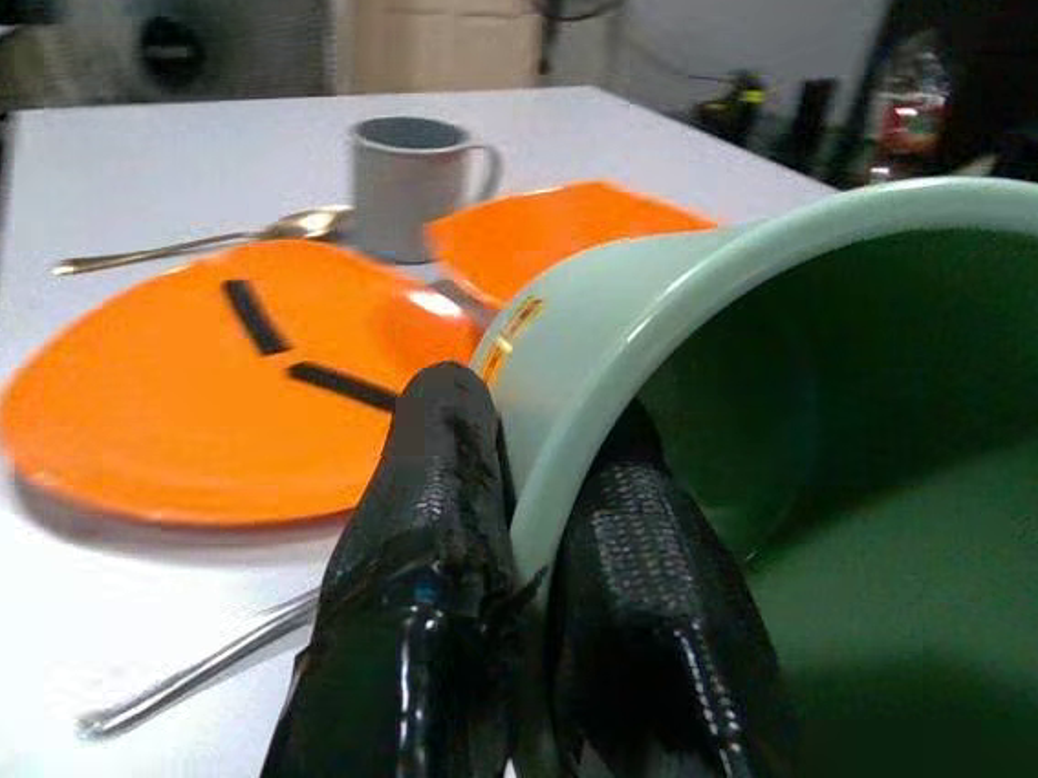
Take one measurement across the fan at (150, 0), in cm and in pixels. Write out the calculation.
Physical size: about 36.2 cm
Edges: (57, 0), (324, 0)
Apparent size = 324 - 57 = 267 px
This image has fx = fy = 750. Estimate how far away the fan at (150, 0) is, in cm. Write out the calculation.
Depth = focal length * physical size / apparent size = 750 * 36.2 / 267 = 101.7 cm
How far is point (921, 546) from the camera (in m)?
0.123
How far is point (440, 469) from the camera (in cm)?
6.6
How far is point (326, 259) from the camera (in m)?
0.443
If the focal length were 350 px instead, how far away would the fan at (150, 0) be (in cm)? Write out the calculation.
Depth = focal length * physical size / apparent size = 350 * 36.2 / 267 = 47.5 cm
